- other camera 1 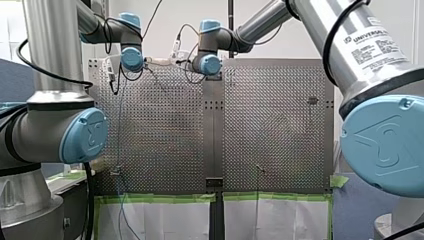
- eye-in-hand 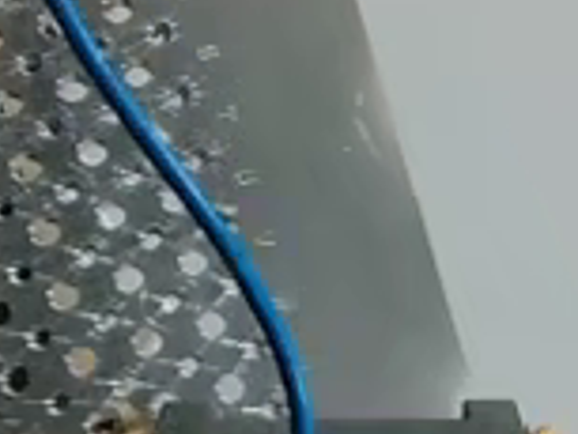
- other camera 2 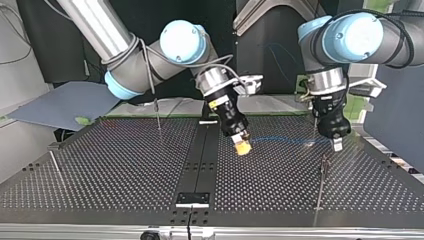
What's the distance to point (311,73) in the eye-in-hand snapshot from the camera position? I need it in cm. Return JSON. {"value_cm": 35.7}
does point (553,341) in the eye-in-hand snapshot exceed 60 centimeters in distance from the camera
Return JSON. {"value": false}
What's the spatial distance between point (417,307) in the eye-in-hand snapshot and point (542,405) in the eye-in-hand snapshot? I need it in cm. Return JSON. {"value_cm": 5.2}
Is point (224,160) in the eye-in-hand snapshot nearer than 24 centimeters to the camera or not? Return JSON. {"value": false}
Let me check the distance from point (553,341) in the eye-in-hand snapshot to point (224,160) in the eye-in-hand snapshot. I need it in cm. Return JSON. {"value_cm": 11.8}
